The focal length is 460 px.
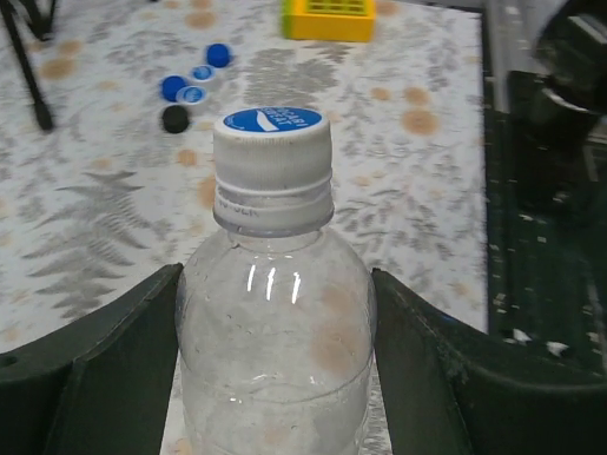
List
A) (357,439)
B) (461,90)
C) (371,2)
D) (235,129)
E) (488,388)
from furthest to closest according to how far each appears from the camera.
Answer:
(371,2), (461,90), (357,439), (235,129), (488,388)

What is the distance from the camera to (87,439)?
76mm

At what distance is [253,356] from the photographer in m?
0.118

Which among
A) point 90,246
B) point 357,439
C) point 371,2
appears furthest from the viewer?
point 371,2

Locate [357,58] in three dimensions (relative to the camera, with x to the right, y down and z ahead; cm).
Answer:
(6.3, -19.8, 54.2)

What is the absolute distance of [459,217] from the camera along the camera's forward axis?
0.418 metres

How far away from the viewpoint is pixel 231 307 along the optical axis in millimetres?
117

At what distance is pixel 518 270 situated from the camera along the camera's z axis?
1.293ft

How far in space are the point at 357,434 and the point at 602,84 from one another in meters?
0.371

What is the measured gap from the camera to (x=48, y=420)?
64mm

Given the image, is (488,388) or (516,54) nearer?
(488,388)

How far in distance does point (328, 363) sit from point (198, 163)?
1.137ft

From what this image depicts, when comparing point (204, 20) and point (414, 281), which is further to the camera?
point (204, 20)

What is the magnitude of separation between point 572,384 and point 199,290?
87 millimetres

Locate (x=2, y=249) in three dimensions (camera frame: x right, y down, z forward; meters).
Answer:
(-0.250, 0.018, 0.370)

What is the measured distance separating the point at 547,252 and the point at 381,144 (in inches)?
7.03

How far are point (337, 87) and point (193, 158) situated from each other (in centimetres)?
18.2

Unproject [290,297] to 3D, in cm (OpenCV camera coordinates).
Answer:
(-0.3, 1.8, 11.7)

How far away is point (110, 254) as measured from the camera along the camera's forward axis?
0.374 meters

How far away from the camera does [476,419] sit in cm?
6.8

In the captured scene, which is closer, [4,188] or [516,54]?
[4,188]

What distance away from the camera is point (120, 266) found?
0.368 metres

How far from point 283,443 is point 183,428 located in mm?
208
